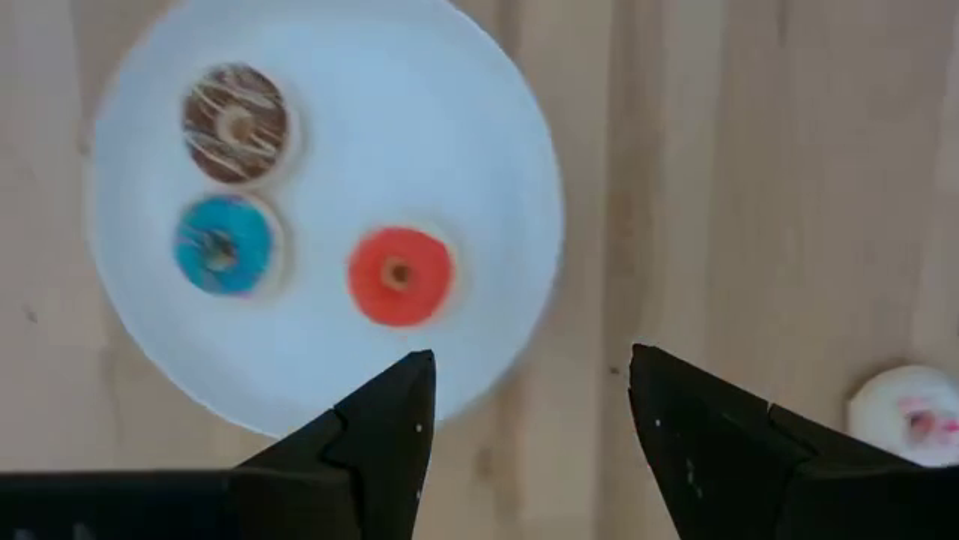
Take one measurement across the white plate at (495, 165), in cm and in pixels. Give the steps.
True size ≈ 20.4 cm
Opposite edges: (87, 219), (562, 219)
Size in the image = 562 - 87 = 475 px
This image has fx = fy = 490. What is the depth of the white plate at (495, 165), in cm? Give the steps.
Depth = focal length × true size / size in the image = 490 × 20.4 / 475 = 21.0 cm
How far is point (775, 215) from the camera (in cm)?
21.8
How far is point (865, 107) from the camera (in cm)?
21.0
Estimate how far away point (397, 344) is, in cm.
21.4
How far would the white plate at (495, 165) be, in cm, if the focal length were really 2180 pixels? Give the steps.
Depth = focal length × true size / size in the image = 2180 × 20.4 / 475 = 93.6 cm
